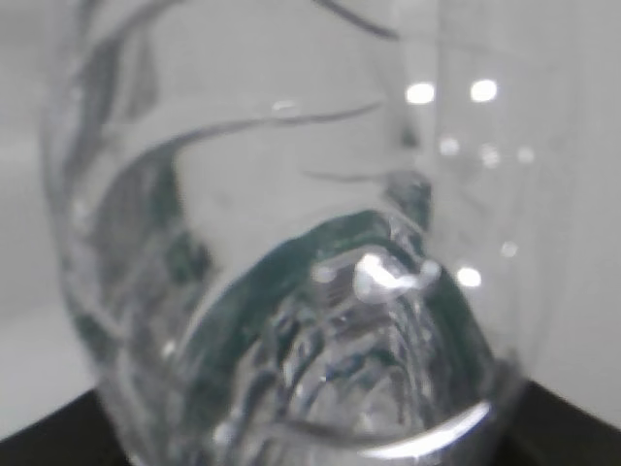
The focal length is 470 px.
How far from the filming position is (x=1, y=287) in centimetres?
20.1

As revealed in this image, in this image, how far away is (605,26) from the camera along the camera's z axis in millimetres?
367

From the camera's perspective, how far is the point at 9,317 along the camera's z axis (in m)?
0.204

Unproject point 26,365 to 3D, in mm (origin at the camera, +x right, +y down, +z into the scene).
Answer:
(-127, 67, 213)

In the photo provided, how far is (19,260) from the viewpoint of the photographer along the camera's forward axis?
206 mm

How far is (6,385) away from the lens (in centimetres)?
20.7

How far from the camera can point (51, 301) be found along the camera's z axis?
21.9 cm

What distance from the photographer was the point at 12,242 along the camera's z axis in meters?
0.202

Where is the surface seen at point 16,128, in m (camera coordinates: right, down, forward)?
(-0.122, -0.036, 0.198)

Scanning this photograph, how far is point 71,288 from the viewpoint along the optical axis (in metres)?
0.224

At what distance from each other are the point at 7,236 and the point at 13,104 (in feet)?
0.179

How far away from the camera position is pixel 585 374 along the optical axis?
35.4cm

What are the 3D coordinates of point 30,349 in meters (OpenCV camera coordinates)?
(-0.125, 0.059, 0.213)

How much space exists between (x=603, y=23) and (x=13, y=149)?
0.404 metres
